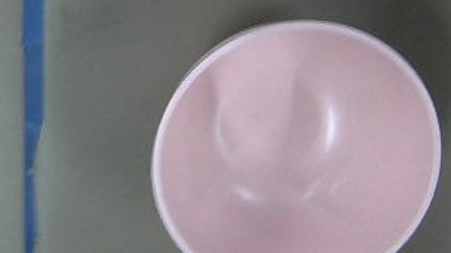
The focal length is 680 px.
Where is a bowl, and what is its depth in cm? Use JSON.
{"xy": [297, 152], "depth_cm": 32.8}
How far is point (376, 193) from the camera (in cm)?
30.5
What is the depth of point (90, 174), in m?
0.337
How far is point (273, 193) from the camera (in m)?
0.329
